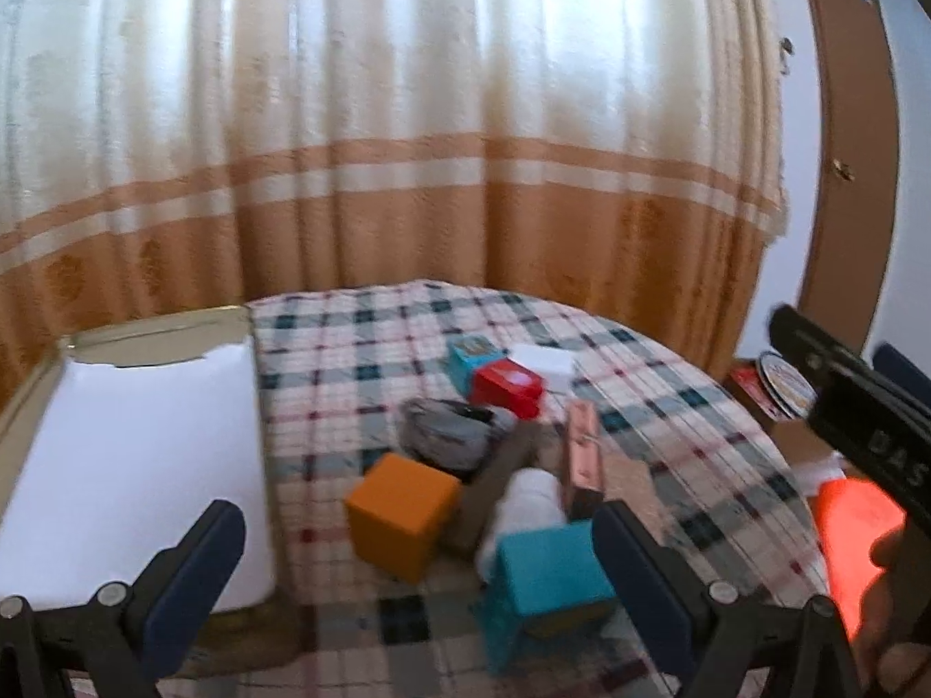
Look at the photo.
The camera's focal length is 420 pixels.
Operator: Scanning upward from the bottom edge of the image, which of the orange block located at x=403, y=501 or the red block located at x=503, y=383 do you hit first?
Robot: the orange block
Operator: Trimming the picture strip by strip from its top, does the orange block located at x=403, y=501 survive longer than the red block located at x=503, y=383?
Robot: yes
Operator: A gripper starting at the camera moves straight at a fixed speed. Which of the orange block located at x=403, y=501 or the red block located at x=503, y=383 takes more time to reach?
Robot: the red block
